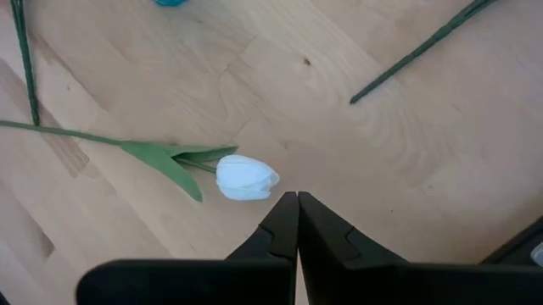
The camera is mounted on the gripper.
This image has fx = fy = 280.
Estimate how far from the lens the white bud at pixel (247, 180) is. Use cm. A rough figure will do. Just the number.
20

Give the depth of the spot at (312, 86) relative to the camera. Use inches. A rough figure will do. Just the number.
8

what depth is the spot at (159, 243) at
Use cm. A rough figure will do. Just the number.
25

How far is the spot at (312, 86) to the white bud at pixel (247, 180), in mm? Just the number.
87

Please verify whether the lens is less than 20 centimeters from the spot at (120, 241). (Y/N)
N

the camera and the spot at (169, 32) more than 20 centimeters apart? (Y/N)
Y

